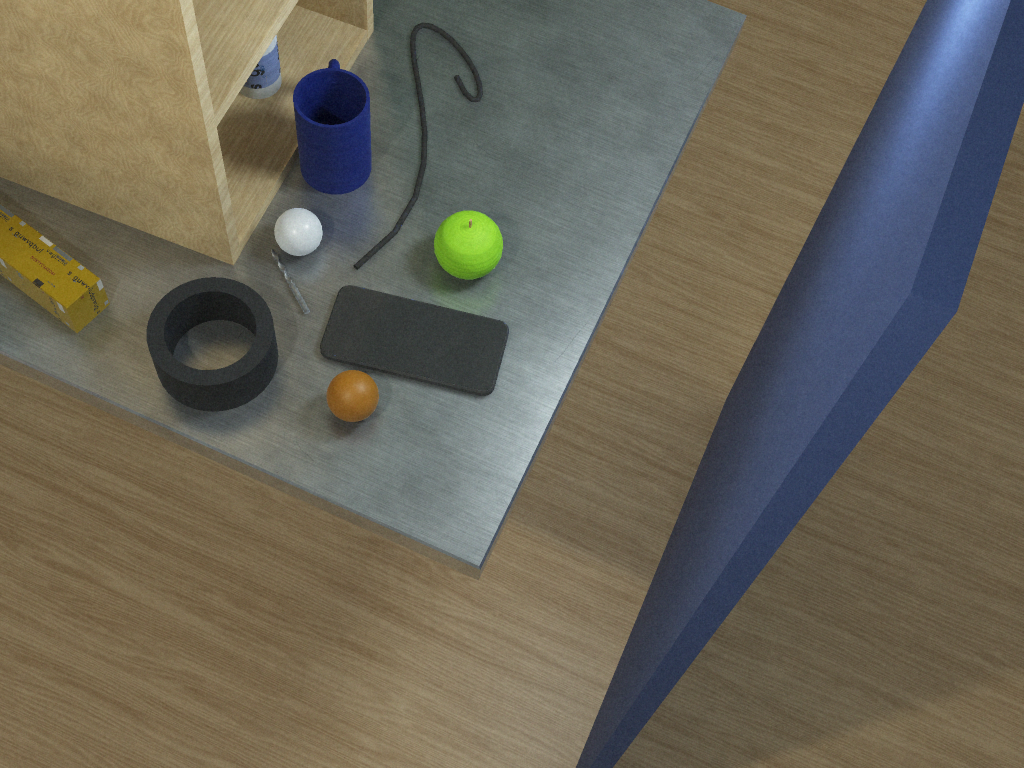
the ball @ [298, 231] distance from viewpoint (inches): 45
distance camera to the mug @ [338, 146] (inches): 45
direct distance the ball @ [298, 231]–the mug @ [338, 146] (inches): 3
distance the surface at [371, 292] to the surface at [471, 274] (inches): 4
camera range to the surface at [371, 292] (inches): 45
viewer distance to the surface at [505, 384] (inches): 44
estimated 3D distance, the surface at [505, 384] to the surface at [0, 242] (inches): 18
